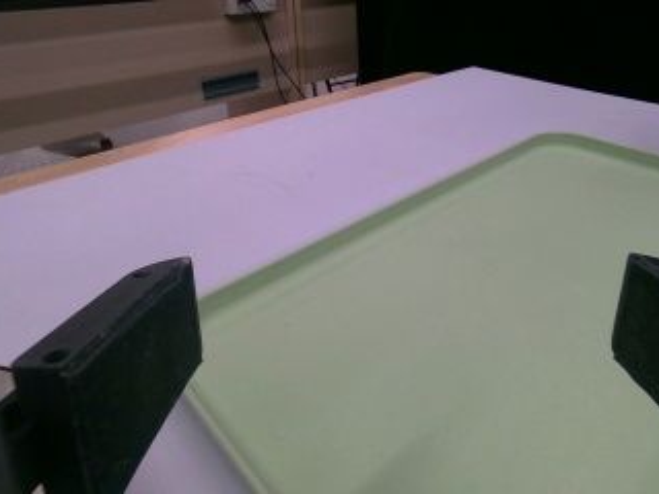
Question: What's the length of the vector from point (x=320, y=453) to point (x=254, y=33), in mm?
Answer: about 1494 millimeters

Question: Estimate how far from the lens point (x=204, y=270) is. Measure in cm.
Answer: about 25.9 centimeters

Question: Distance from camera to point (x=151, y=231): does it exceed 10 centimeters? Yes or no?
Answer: yes

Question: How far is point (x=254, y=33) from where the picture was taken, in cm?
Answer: about 143.0 centimeters

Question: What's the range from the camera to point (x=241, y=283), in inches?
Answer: about 9.0 inches

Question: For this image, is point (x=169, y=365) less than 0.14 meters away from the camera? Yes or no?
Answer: yes

